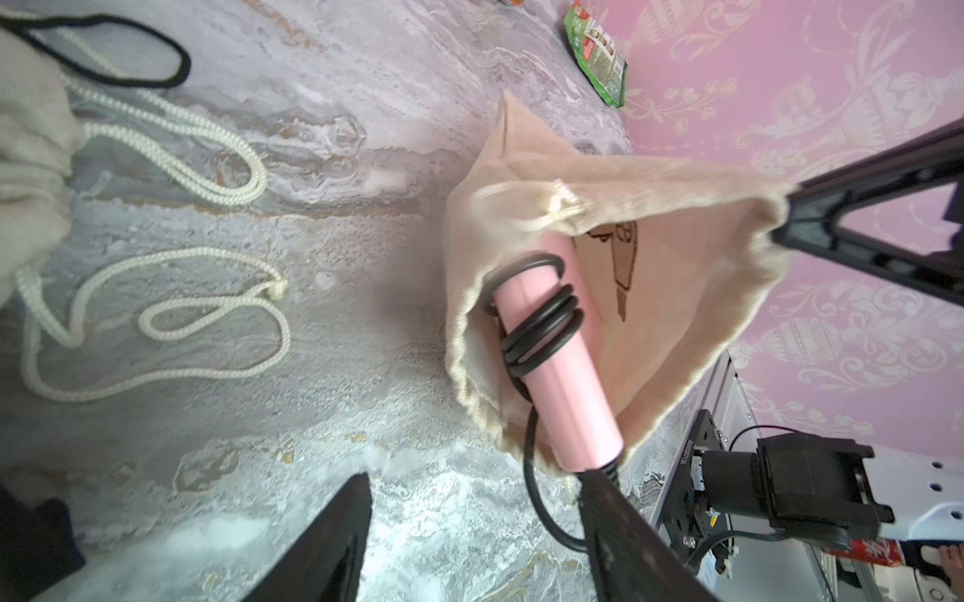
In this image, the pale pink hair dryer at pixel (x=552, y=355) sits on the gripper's right.
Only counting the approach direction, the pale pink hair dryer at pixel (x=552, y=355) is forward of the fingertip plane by 0.05 m.
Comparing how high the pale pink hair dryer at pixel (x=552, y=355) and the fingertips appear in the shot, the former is higher.
